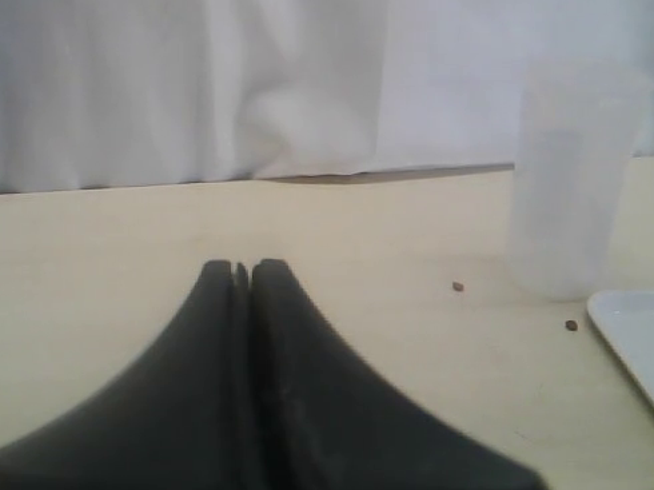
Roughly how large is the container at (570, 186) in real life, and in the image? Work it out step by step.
Actual span: about 17.9 cm
Edge pixels: (538, 292), (596, 60)
Span in the image = sqrt((596 - 538)^2 + (292 - 60)^2) = 239 px
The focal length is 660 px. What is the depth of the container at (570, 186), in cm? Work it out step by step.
Distance = focal length * actual span / span in the image = 660 * 17.9 / 239 = 49.4 cm
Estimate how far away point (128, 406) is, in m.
0.067
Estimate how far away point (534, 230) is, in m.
0.494
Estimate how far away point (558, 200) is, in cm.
47.5
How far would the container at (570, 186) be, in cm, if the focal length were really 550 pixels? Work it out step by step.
Distance = focal length * actual span / span in the image = 550 * 17.9 / 239 = 41.2 cm
